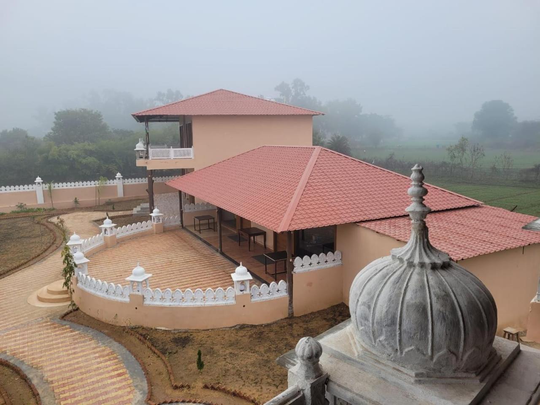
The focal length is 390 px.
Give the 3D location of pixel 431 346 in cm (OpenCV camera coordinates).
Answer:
(149, 133, 359)

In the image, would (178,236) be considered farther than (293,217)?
Yes

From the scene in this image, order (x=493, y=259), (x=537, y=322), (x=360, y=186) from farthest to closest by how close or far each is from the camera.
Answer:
(x=360, y=186) → (x=493, y=259) → (x=537, y=322)

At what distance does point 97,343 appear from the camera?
10.0 metres

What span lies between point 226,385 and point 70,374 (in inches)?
143

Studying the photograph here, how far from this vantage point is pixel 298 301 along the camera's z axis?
35.8 feet

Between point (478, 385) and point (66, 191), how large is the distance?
31.9 meters

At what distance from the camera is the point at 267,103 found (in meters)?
24.5

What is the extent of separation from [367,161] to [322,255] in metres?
52.2

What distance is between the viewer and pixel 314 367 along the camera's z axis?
12.7 feet

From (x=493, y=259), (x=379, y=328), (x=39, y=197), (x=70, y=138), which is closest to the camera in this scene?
(x=379, y=328)

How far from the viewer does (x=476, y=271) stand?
29.2 feet

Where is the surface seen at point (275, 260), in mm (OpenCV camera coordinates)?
(163, 1784, 12023)

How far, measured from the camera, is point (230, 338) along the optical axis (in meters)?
9.88

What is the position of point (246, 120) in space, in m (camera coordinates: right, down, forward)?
(-1.36, -4.75, 22.48)

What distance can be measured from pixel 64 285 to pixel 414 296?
1165 cm

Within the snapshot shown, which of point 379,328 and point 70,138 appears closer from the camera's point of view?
point 379,328

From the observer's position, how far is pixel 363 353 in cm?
406

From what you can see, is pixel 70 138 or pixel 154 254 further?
pixel 70 138

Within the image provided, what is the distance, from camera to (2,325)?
11.3 metres

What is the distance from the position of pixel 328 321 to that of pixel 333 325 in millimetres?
289

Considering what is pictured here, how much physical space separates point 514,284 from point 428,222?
253 centimetres

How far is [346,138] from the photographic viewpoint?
54.9 m
